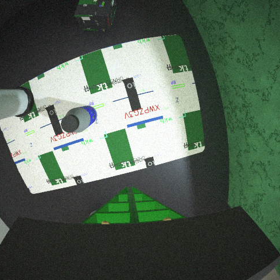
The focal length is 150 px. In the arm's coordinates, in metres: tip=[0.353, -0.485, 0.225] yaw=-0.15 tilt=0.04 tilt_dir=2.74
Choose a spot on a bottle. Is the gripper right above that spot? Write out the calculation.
Bottle: pixel (80, 118)
Where the gripper would land: (124, 128)
Offset right in the image ~ -0.080 m
Offset up in the image ~ 0.043 m
Image right, in the arm's axes = (cos(yaw), sin(yaw)) = (cos(-0.15), sin(-0.15)) = (0.989, -0.149)
Image up, in the arm's axes = (-sin(yaw), cos(yaw)) = (0.149, 0.989)
Move = offset right * image right + offset up * image up = -0.080 * (0.989, -0.149) + 0.043 * (0.149, 0.989) = (-0.073, 0.054) m
Target = tip + move = (0.353, -0.485) + (-0.073, 0.054) = (0.280, -0.431) m
Distance to move = sqrt((-0.073)**2 + 0.054**2) = 0.091 m
Lined up (within 0.02 m)? 0.091 >= 0.02, so no
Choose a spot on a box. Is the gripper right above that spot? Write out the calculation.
Box: pixel (96, 14)
Where the gripper would land: (124, 128)
Offset right in the image ~ -0.057 m
Offset up in the image ~ 0.274 m
Image right, in the arm's axes = (cos(yaw), sin(yaw)) = (cos(-0.15), sin(-0.15)) = (0.989, -0.149)
Image up, in the arm's axes = (-sin(yaw), cos(yaw)) = (0.149, 0.989)
Move = offset right * image right + offset up * image up = -0.057 * (0.989, -0.149) + 0.274 * (0.149, 0.989) = (-0.016, 0.279) m
Target = tip + move = (0.353, -0.485) + (-0.016, 0.279) = (0.337, -0.206) m
Distance to move = sqrt((-0.016)**2 + 0.279**2) = 0.279 m
Lined up (within 0.02 m)? 0.279 >= 0.02, so no
